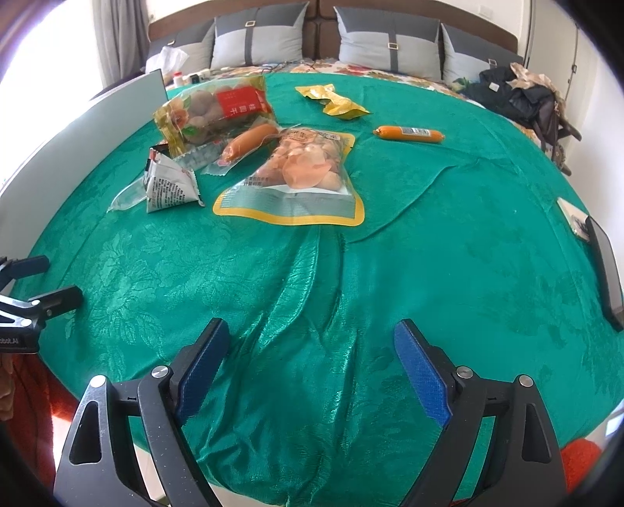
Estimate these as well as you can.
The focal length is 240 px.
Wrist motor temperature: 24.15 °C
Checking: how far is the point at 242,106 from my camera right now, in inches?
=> 7.9in.
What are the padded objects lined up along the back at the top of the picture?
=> They are cushions, each with a dark strap and buckle-like detail.
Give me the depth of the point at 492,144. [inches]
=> 10.5in.
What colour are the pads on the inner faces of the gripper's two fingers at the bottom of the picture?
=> The pads are blue.
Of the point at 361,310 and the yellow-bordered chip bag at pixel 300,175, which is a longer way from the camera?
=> The yellow-bordered chip bag at pixel 300,175.
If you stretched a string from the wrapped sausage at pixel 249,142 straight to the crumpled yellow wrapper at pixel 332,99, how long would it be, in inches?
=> 5.8in.
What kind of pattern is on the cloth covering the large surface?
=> It has a subtle tone-on-tone floral pattern.
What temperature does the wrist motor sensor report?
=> 24.15 °C
